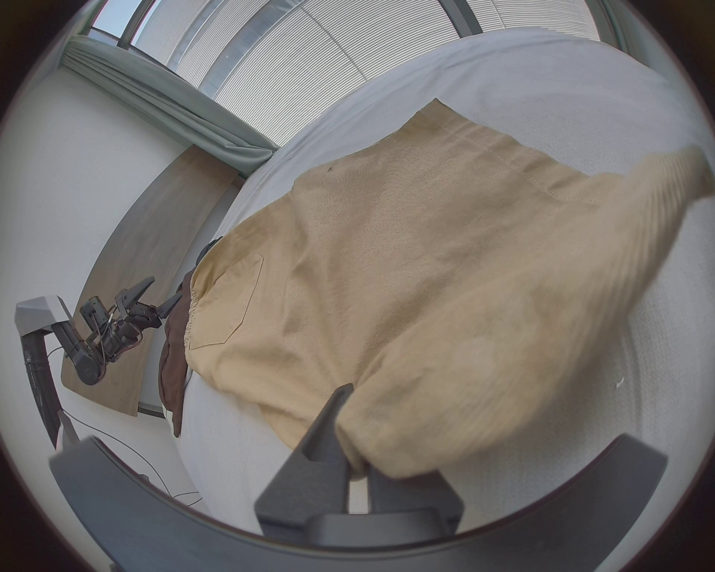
How far away does point (423, 194) sit from the point where this was shot?
1) 8.4 centimeters
2) 11.9 centimeters
2) 11.9 centimeters
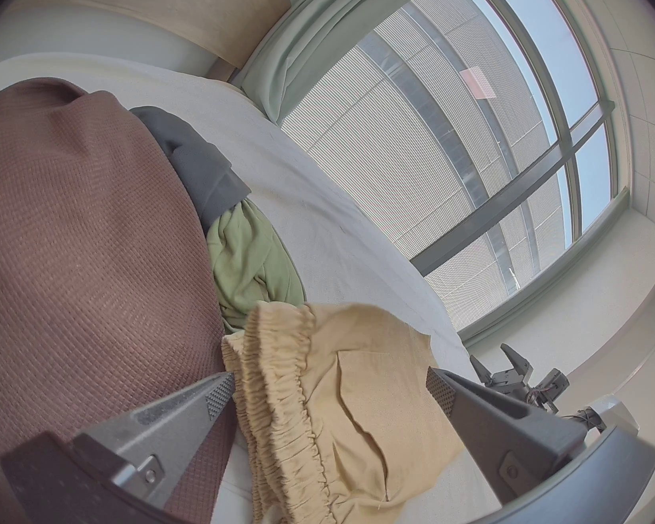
How far away does point (316, 296) sit from the point where this was shot?
1) 11.4 centimeters
2) 5.2 centimeters
3) 24.7 centimeters
4) 53.7 centimeters
3) 24.7 centimeters
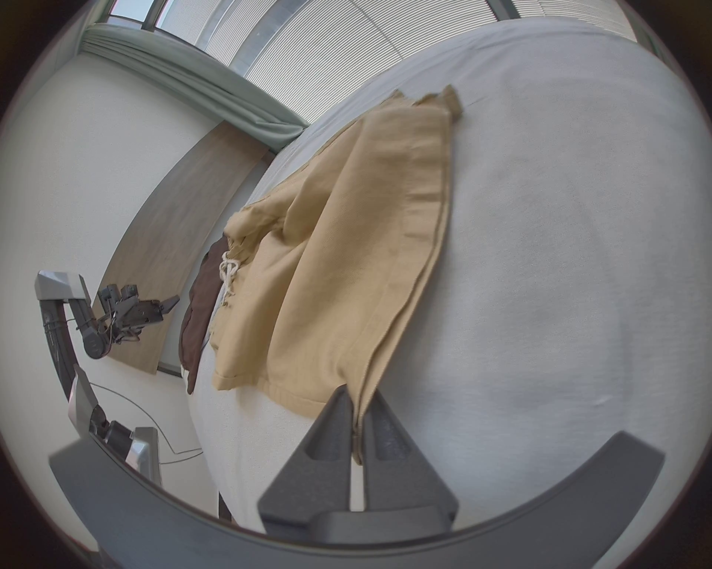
How far away does point (214, 410) sit from the point where this was shot?
1) 36.2 centimeters
2) 11.8 centimeters
3) 20.7 centimeters
3) 20.7 centimeters
